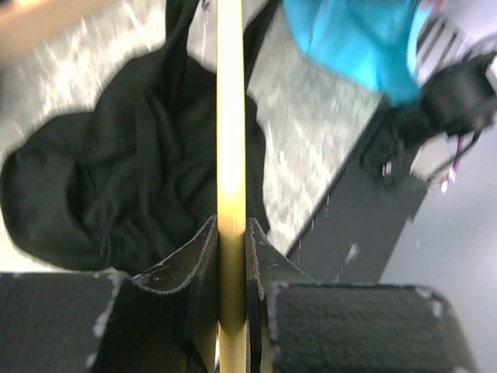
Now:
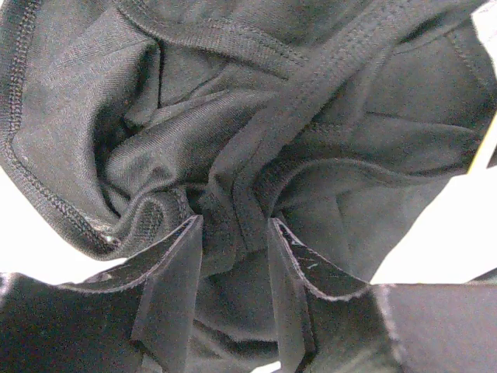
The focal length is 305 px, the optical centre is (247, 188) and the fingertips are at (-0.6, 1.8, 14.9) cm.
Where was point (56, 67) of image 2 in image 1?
[34, 195]
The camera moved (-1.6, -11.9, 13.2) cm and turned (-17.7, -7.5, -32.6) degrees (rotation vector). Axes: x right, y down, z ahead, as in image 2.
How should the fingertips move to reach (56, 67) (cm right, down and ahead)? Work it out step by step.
Same point in image 1: (34, 195)
Lens distortion: small
Corrected for the turn = (34, 195) rotated by (17.7, 7.5, 32.6) degrees = (126, -4)
Parallax in y = -4 - 67 = -71 px
Pixels from centre = -4 - 188 = -192 px
Depth = (focal length * move down - pixels from centre * move ahead) / parallax = (305 * (-11.9) - (-192) * 13.2) / (-71) = (-3629.5 - (-2534.4)) / (-71) = -1095.1 / (-71) = 15.4 cm
Right of the camera ≈ -9.8 cm
Down from the camera ≈ -6.2 cm
Offset = (right, down, depth) - fingertips = (-9.8, -6.2, 15.4) - (-0.6, 1.8, 14.9) = (-9.2, -8.0, 0.5) cm
Between the fingers? no
